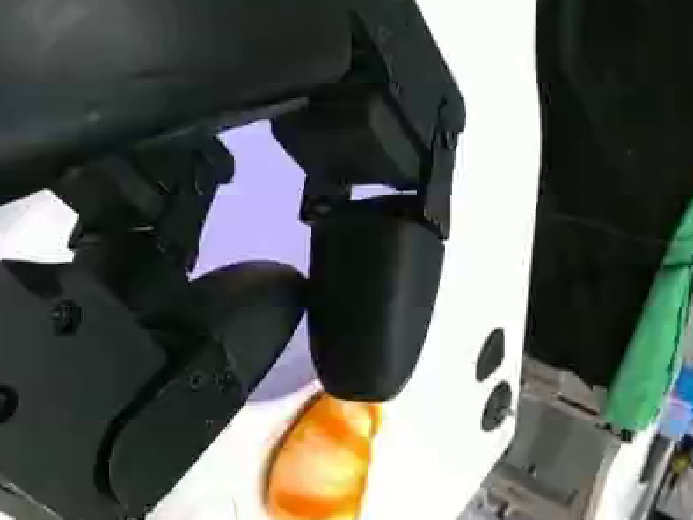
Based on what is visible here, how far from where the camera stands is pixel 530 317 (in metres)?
0.961

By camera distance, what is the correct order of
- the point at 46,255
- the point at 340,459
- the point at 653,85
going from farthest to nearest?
the point at 653,85
the point at 340,459
the point at 46,255

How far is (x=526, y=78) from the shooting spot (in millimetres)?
541

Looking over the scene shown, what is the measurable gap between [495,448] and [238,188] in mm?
512

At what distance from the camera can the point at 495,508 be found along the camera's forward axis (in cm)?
228.3

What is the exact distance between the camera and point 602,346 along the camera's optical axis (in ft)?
3.005

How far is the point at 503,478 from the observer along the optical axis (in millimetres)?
1252

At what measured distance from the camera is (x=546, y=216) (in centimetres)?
88.8

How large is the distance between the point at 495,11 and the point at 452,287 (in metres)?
0.205

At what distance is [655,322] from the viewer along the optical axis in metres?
0.853

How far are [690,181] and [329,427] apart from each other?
0.570 metres

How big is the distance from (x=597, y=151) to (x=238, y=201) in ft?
2.020

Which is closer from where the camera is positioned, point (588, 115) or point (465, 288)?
point (465, 288)

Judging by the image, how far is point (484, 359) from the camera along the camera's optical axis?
633 millimetres

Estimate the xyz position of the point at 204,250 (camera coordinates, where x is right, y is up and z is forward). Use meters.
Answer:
(-0.064, 0.004, 0.314)

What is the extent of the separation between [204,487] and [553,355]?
702 mm

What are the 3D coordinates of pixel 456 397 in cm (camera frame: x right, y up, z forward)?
(9.6, -12.1, 60.7)

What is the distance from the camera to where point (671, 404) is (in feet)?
3.843

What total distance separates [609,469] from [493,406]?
0.407 metres

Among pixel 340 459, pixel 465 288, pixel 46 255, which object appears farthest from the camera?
pixel 465 288

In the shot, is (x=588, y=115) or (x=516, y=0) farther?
(x=588, y=115)

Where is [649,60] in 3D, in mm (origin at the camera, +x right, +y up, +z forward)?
(334, 221, 750)
